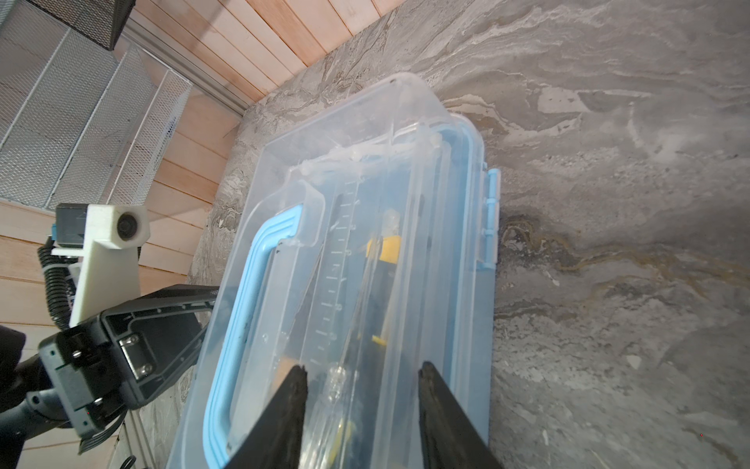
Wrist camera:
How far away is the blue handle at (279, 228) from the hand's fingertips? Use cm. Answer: 11.3 cm
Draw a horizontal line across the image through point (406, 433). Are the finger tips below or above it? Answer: above
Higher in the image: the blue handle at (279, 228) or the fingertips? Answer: the blue handle at (279, 228)
